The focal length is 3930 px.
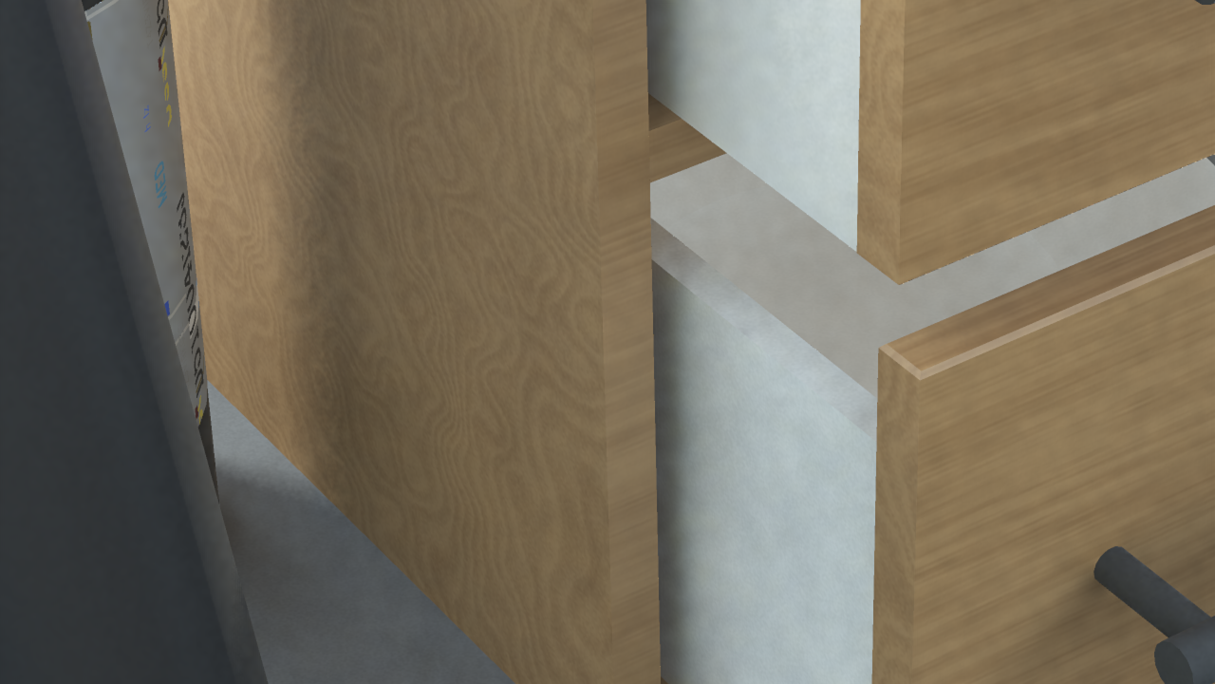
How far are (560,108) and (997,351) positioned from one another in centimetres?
9.5

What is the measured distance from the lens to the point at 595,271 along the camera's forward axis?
73.3 centimetres

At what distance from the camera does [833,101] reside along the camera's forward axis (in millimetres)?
677

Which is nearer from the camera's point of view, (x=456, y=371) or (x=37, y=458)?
(x=37, y=458)

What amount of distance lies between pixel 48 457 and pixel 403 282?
0.399m

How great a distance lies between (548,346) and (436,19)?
0.067 metres

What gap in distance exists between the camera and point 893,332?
2.954ft

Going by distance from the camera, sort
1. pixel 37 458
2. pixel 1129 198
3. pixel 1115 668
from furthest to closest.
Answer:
pixel 1129 198 > pixel 1115 668 > pixel 37 458

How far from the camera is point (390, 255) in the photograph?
2.657 feet

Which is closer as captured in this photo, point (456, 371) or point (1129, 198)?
point (456, 371)

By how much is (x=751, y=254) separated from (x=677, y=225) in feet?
0.071

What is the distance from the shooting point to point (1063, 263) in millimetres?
921

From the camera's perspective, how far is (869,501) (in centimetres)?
71.5

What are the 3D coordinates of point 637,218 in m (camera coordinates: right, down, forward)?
(0.006, -0.023, 0.730)

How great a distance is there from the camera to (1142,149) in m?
0.695

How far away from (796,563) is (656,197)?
21.2 cm

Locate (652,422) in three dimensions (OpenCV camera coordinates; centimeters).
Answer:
(0.9, 1.5, 75.9)

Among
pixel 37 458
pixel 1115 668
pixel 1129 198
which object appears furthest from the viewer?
pixel 1129 198

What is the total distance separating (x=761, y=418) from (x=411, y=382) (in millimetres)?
110

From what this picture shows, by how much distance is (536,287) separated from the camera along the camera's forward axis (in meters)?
0.757

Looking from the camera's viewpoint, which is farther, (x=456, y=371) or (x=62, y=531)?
(x=456, y=371)

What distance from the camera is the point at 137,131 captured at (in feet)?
2.574

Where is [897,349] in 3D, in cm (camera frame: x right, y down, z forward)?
(5.1, 0.1, 68.7)
